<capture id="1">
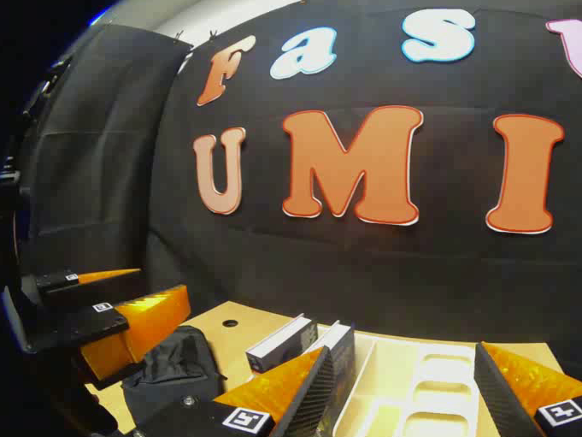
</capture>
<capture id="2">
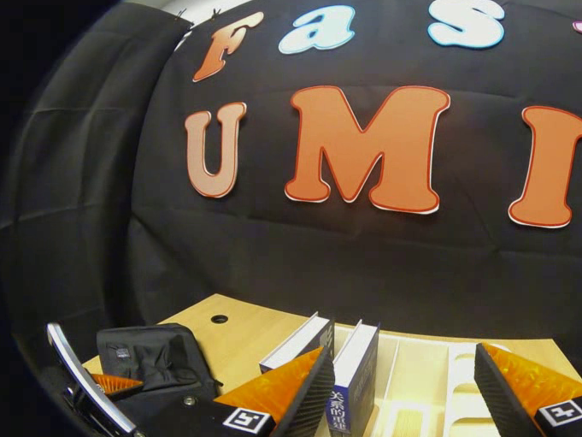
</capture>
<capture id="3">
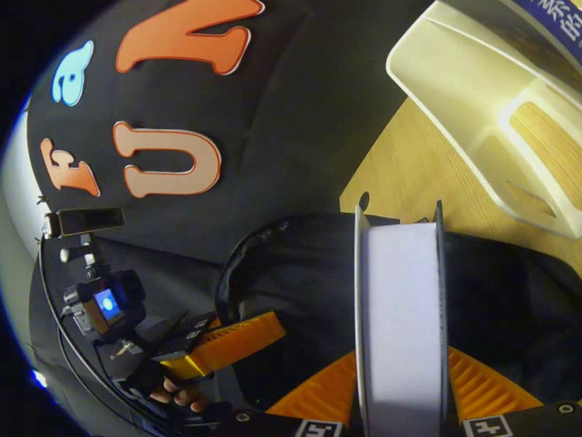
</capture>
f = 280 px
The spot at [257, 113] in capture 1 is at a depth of 76.5 centimetres.
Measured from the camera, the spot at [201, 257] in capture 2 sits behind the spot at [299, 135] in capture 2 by 34.7 centimetres.
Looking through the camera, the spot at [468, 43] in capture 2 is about 38.1 centimetres away.
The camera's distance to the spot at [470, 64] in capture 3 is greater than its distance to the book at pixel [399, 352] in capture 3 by 13.3 centimetres.
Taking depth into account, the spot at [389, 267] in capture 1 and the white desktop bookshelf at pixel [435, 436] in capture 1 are 47.0 centimetres apart.
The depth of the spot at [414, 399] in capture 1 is 26.0 centimetres.
